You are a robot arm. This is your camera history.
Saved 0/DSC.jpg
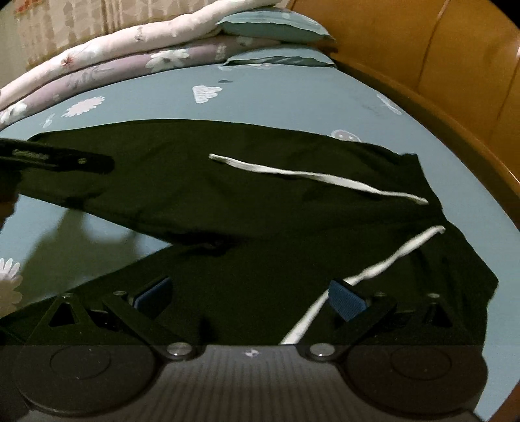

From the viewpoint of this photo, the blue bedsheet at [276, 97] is 50.8 cm away.
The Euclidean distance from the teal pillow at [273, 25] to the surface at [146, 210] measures 83.5 cm.
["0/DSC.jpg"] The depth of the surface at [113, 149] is 35.7 cm.
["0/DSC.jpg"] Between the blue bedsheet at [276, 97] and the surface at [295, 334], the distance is 50.6 cm.
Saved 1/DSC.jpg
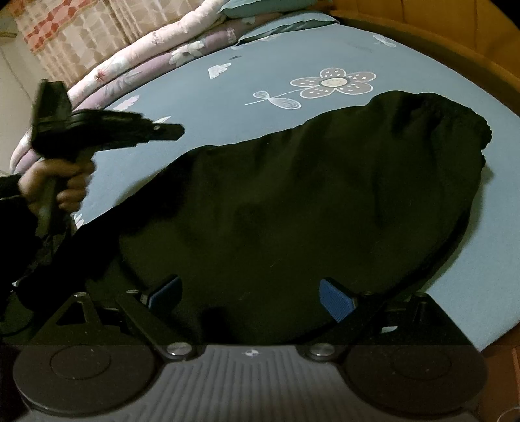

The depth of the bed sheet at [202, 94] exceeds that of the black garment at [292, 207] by 28.4 cm.
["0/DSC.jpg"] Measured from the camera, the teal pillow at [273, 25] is 66.0 cm away.
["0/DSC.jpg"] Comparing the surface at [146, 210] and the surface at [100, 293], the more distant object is the surface at [146, 210].
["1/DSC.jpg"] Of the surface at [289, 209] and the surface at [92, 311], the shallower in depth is the surface at [92, 311].
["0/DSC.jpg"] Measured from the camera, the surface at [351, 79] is 68.0 cm away.
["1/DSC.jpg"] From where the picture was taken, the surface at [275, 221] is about 21.4 cm away.
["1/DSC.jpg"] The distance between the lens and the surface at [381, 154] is 19.1 cm.
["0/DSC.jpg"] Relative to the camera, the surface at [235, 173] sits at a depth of 30.9 cm.
